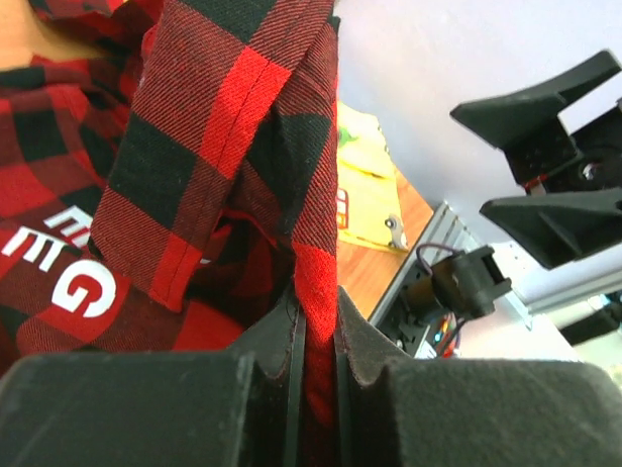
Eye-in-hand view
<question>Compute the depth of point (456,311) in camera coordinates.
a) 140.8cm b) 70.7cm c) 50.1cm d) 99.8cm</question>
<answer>c</answer>
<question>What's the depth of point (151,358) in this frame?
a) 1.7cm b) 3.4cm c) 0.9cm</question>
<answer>b</answer>
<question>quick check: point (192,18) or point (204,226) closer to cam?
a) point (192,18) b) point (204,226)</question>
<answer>a</answer>
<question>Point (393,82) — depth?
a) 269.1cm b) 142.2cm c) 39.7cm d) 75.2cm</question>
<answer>d</answer>
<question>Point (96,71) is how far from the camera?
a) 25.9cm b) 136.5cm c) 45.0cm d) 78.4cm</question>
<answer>c</answer>
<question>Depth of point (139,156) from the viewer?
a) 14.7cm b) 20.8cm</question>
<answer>a</answer>
